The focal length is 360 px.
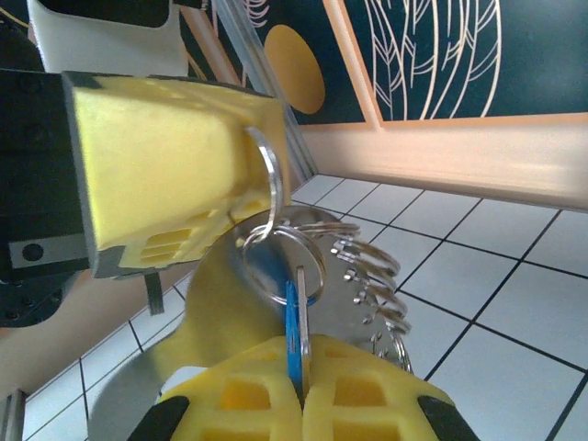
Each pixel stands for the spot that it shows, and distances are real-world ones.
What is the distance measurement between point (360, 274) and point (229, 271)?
0.03 metres

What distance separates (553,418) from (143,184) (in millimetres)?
347

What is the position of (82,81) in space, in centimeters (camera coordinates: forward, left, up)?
(8.2, 4.8, 3.3)

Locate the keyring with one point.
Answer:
(274, 184)

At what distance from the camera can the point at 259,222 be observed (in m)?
0.08

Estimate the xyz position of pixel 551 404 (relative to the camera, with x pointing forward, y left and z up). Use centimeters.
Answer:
(28.6, -20.5, -14.3)

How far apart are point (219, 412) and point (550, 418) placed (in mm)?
327

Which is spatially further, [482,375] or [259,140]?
[482,375]

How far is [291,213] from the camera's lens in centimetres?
8.2

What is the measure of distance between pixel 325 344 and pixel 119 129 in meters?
0.06

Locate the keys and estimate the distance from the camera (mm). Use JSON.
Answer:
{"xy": [294, 322], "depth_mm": 78}

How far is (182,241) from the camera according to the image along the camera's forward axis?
87 mm

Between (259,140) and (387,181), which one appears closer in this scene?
(259,140)

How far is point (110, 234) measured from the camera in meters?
0.07

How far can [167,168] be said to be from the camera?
70mm

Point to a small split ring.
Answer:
(317,262)

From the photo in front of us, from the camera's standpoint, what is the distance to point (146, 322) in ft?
2.13

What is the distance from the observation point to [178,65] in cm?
14.5

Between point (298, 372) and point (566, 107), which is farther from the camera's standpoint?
point (566, 107)

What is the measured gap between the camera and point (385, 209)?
24.03 inches
